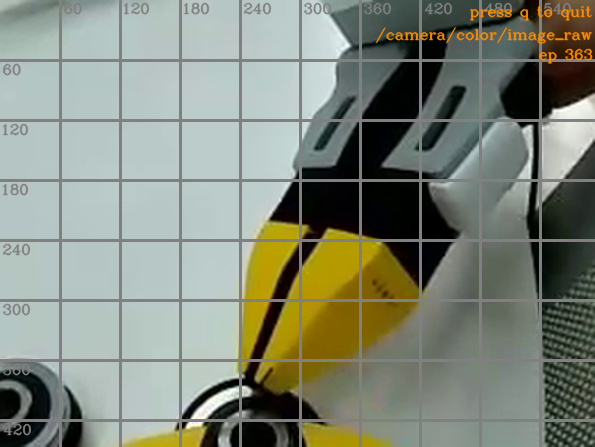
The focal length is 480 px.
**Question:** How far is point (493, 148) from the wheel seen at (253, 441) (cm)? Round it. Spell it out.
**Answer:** ten centimetres

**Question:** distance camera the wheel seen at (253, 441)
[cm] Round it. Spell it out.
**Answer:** twelve centimetres

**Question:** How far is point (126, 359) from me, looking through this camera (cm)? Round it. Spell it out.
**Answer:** sixteen centimetres

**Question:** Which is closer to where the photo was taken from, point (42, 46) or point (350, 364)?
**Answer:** point (350, 364)

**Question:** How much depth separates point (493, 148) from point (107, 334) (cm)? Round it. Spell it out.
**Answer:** five centimetres

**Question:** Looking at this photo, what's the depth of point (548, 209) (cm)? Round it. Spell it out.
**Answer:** twenty-three centimetres

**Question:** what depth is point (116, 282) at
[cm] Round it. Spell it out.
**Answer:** nineteen centimetres

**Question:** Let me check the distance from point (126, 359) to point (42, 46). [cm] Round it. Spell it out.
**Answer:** forty-seven centimetres

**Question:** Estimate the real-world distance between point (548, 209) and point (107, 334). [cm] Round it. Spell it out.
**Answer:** twenty-two centimetres

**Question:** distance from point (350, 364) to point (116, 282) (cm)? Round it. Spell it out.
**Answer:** ten centimetres

